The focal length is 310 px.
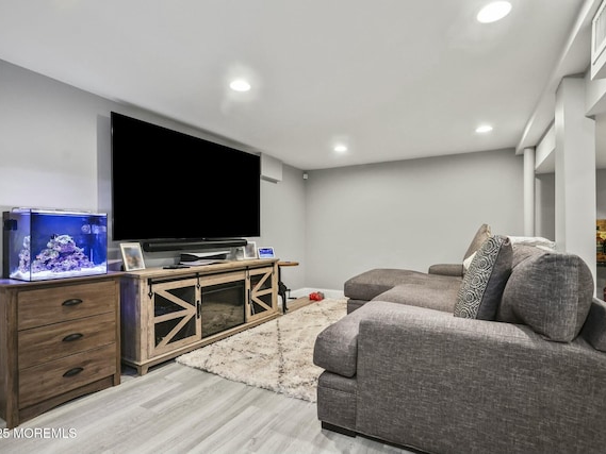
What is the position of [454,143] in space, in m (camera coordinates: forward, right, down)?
(3.81, 1.91, -1.06)

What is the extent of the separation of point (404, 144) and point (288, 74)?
2.18 m

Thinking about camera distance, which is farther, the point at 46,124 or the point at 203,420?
the point at 46,124

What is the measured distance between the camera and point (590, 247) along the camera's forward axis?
1844 millimetres

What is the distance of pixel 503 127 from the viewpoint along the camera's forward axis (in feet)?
10.6

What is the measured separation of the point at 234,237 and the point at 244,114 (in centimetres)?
147

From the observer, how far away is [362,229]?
499 cm

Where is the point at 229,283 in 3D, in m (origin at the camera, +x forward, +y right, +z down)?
(3.12, -0.74, 0.57)

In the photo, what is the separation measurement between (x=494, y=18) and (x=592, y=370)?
1.68 metres

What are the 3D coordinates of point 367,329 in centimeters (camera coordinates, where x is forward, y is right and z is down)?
(143, 31, 48)

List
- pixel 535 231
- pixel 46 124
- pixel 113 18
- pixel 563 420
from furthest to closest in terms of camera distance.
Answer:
pixel 535 231
pixel 46 124
pixel 113 18
pixel 563 420

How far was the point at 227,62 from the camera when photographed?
205 cm

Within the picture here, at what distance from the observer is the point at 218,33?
5.76 ft

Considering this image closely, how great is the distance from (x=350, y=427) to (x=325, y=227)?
3958mm

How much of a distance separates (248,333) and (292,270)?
201 centimetres

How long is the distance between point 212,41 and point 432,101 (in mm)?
1839

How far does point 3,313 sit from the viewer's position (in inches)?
68.1

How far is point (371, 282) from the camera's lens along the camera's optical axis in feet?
10.5

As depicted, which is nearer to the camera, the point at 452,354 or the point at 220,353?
the point at 452,354

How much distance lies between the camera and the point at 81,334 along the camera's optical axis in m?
2.00

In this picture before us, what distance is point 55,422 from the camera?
1736mm

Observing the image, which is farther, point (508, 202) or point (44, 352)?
point (508, 202)

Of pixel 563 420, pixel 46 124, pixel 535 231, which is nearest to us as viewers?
pixel 563 420
